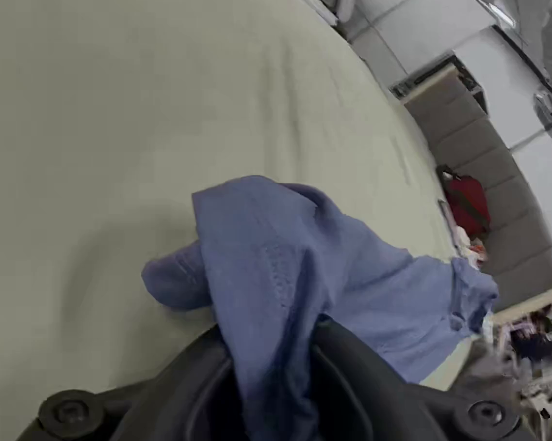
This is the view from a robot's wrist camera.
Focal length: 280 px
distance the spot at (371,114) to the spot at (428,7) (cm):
308.7
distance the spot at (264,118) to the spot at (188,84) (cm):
7.7
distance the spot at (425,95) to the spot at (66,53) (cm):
151.5
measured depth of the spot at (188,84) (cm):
17.8
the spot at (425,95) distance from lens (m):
1.194
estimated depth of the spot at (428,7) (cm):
216.9
